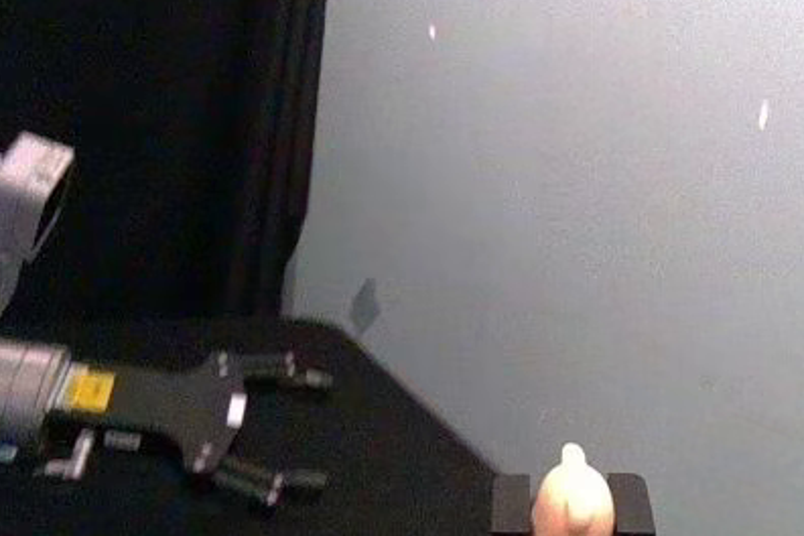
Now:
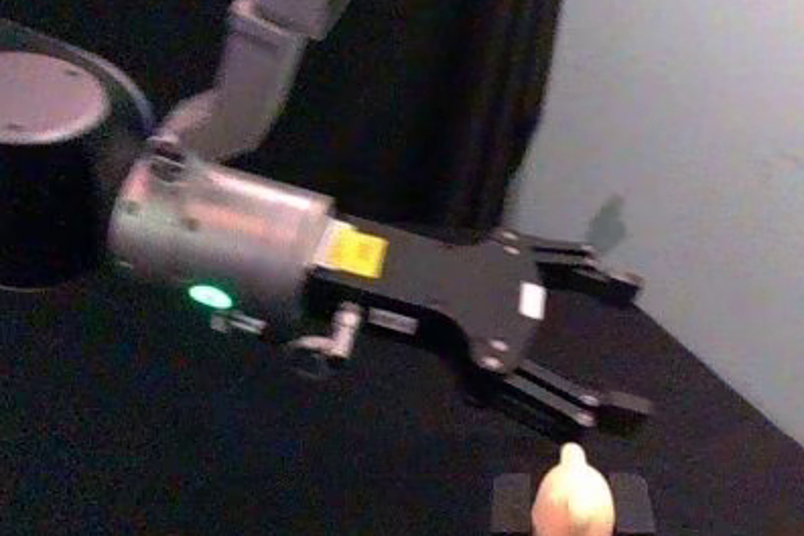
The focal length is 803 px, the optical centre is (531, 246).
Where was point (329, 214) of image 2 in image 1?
[67, 360]
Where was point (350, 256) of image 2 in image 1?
[85, 394]
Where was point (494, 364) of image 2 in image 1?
[200, 466]
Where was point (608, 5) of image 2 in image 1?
[351, 113]
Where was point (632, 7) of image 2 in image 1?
[370, 117]
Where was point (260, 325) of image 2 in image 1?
[13, 455]
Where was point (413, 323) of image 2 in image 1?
[139, 439]
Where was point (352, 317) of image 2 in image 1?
[87, 442]
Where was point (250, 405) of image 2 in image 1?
[19, 515]
